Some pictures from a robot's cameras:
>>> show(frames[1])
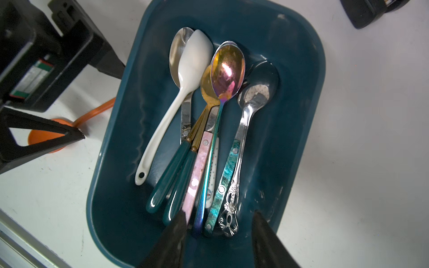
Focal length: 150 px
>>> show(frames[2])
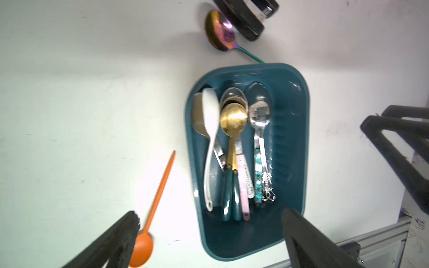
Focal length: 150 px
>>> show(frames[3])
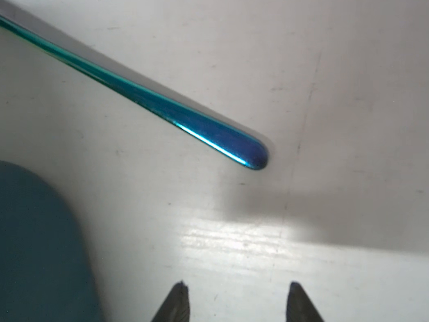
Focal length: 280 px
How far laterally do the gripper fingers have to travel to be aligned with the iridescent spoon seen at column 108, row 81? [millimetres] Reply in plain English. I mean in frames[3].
Laterally, the iridescent spoon seen at column 108, row 81 lies away from the gripper tips by 48 millimetres to the left.
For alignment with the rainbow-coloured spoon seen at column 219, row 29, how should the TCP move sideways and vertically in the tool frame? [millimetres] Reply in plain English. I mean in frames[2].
Lining the jaws up with the rainbow-coloured spoon seen at column 219, row 29 requires a translation of 9 millimetres to the right and 111 millimetres up.
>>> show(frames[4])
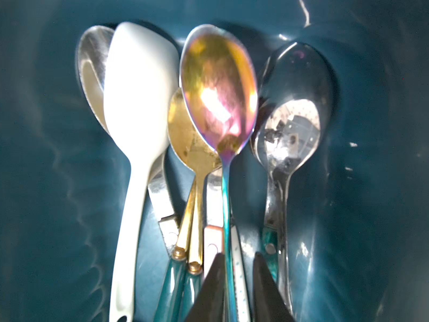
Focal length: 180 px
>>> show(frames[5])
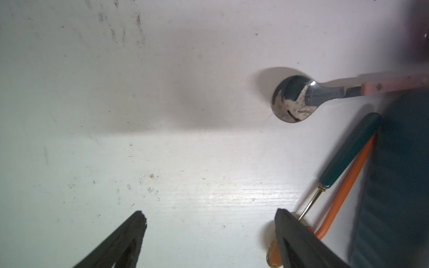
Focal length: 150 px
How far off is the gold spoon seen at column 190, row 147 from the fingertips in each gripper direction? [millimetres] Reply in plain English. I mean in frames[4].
For the jaws to reach the gold spoon seen at column 190, row 147, they need to travel 23 millimetres to the left, 51 millimetres up and 25 millimetres forward.
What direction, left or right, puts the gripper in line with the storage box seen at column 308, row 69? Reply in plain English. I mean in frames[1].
Horizontally, the storage box seen at column 308, row 69 is offset from the gripper to the right.
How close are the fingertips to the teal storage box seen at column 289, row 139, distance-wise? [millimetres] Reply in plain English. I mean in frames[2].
Measured at the fingertips, my distance to the teal storage box seen at column 289, row 139 is 190 millimetres.
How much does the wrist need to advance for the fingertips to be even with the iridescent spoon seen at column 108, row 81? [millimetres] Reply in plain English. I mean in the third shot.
The forward distance from the fingertips along the gripper's axis to the iridescent spoon seen at column 108, row 81 is 43 millimetres.
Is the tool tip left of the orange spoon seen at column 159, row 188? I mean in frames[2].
no
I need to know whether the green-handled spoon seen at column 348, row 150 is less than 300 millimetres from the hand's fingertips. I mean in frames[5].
yes
